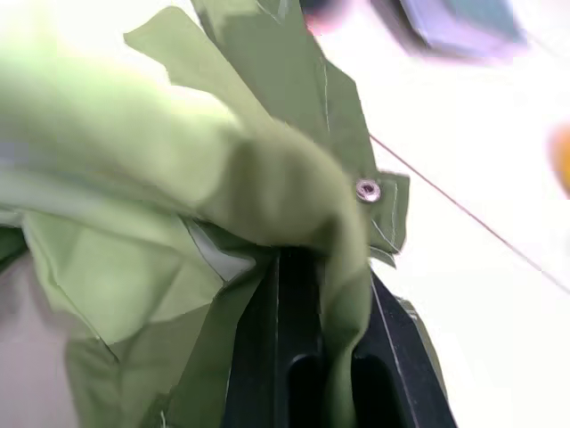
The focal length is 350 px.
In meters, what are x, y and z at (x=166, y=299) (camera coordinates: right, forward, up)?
(-0.031, 0.094, -0.023)

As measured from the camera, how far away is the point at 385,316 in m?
0.066

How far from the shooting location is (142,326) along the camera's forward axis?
0.093 m

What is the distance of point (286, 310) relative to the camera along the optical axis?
6.5 cm

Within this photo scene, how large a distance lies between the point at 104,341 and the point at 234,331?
0.043 meters

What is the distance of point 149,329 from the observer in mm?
93

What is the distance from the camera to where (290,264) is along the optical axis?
6.8cm

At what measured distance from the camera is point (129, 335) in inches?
3.63

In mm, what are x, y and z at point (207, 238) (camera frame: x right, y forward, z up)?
(-19, 94, -7)

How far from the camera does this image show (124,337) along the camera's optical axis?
3.63 inches

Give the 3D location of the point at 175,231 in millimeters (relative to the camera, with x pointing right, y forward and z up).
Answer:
(-28, 93, -5)

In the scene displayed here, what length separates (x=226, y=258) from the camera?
0.313 feet

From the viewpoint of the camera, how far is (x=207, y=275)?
96 millimetres
